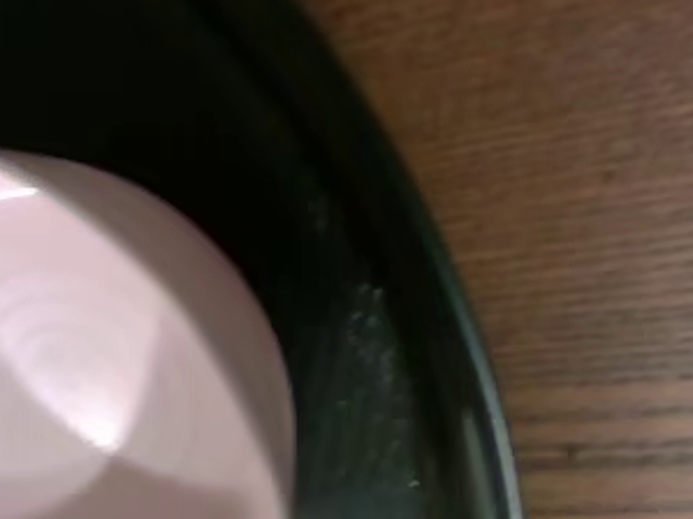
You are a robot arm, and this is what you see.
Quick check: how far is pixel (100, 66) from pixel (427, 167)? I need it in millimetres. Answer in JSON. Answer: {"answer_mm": 64}
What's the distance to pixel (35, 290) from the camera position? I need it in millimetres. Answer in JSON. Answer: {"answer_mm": 153}
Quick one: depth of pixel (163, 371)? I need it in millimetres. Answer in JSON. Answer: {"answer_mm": 154}
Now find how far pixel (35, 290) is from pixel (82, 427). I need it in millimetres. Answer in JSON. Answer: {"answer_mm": 32}
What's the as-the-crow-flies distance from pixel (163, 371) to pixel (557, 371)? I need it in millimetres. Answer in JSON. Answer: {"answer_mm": 78}
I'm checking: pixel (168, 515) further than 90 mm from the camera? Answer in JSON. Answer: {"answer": true}
